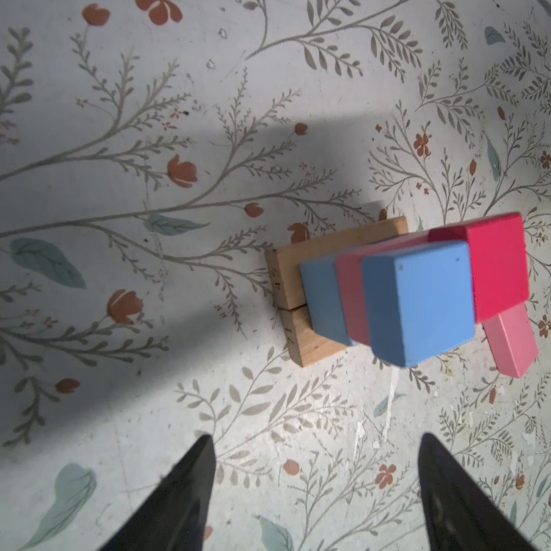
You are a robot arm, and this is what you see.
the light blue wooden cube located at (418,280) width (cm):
3.3
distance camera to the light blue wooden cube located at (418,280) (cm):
8.4
